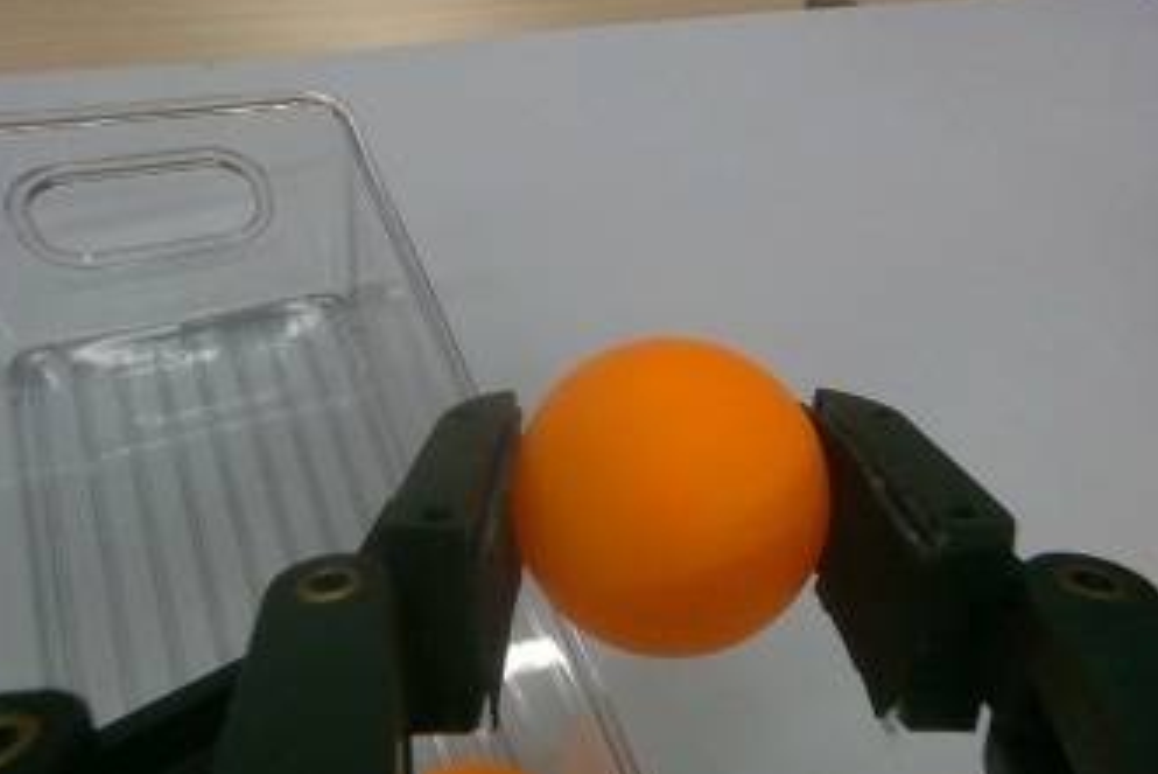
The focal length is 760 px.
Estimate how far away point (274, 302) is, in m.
0.233
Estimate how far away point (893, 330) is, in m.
0.289
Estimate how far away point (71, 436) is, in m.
0.199
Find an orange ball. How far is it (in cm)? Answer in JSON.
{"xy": [669, 471], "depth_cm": 7.2}
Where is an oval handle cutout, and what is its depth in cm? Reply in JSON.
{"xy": [120, 211], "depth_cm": 19.1}
